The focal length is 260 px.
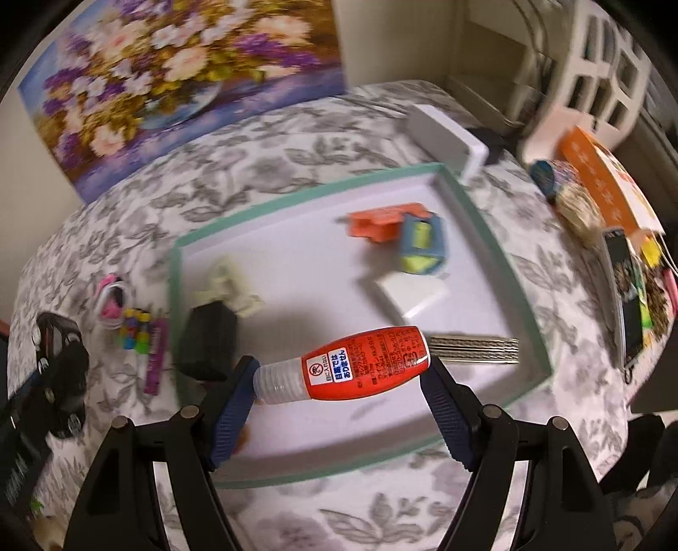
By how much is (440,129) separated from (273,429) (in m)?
0.35

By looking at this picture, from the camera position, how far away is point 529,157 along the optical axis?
267 mm

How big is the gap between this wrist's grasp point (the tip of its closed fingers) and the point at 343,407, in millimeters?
76

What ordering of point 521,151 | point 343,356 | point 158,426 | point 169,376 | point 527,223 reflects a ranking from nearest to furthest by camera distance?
point 158,426 < point 343,356 < point 169,376 < point 527,223 < point 521,151

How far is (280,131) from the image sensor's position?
32.1cm

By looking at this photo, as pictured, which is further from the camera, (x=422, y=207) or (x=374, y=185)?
(x=374, y=185)

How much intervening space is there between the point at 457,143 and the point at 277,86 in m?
0.30

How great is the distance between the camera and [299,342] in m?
0.21

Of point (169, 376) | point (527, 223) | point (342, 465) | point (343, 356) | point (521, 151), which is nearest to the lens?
point (343, 356)

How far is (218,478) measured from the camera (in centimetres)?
16.5

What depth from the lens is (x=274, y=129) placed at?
32.5 centimetres

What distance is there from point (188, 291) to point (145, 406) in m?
0.13

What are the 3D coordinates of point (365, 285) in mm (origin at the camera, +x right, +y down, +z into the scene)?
(24, -4, 220)

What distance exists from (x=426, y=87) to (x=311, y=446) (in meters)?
0.57

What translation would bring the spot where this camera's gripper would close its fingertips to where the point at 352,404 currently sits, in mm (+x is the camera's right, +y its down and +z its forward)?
(10, 49, 56)

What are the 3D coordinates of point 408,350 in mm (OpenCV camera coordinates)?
(29, 25, 103)

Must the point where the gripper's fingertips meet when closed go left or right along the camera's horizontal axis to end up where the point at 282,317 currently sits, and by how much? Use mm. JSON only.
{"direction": "left", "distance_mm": 48}

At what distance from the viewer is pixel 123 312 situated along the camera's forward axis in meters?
0.24

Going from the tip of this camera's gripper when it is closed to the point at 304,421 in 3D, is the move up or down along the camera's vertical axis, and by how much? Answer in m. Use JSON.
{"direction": "down", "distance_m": 0.065}

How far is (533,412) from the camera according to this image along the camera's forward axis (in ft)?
0.54

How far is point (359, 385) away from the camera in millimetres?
100

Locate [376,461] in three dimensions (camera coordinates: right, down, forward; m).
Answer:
(0.026, 0.114, 0.146)

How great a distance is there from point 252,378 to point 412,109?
340mm

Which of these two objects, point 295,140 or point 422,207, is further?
point 295,140

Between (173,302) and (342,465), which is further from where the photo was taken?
(173,302)

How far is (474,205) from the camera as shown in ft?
0.69

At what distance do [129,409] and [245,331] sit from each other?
0.18m
